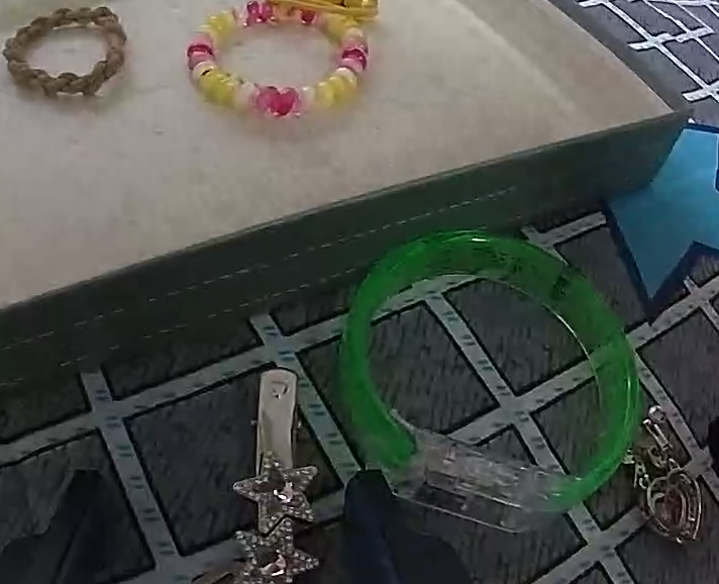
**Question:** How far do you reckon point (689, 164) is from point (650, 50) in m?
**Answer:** Around 0.09 m.

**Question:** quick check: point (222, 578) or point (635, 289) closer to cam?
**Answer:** Point (222, 578).

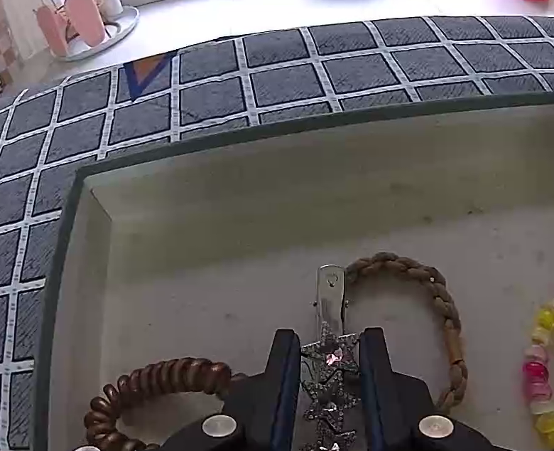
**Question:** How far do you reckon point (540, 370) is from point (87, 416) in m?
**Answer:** Around 0.15 m.

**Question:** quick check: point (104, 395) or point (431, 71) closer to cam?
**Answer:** Point (104, 395).

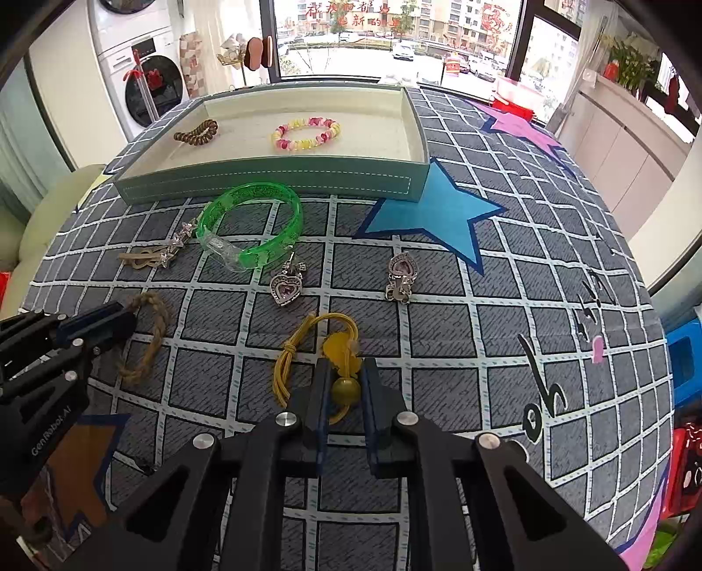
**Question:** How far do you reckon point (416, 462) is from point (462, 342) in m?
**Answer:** Around 0.09 m.

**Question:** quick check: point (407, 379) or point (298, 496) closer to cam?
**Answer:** Point (298, 496).

